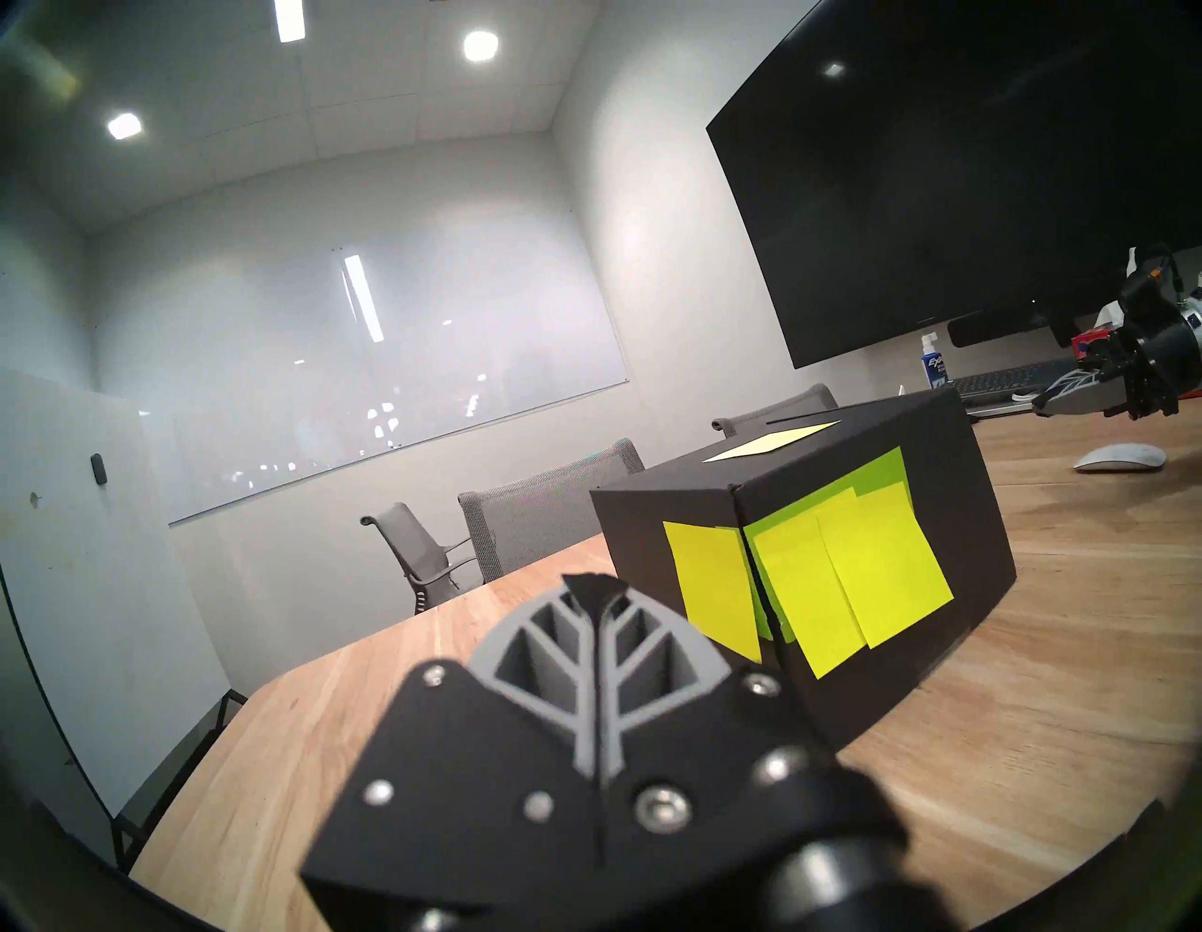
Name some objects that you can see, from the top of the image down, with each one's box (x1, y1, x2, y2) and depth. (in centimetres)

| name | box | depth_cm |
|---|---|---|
| whiteboard | [122, 203, 626, 520] | 225.6 |
| spray bottle | [922, 332, 948, 388] | 105.9 |
| black keyboard | [952, 358, 1076, 407] | 80.3 |
| gray mesh chair | [712, 383, 838, 438] | 138.9 |
| black box | [592, 387, 1016, 748] | 23.7 |
| yellow sticky note | [704, 421, 839, 463] | 33.6 |
| gray mesh chair | [458, 438, 644, 582] | 102.4 |
| yellow sticky note | [817, 483, 953, 647] | 23.6 |
| yellow sticky note | [752, 489, 866, 678] | 22.3 |
| gray mesh chair | [360, 502, 476, 613] | 164.2 |
| yellow sticky note | [664, 521, 762, 663] | 26.1 |

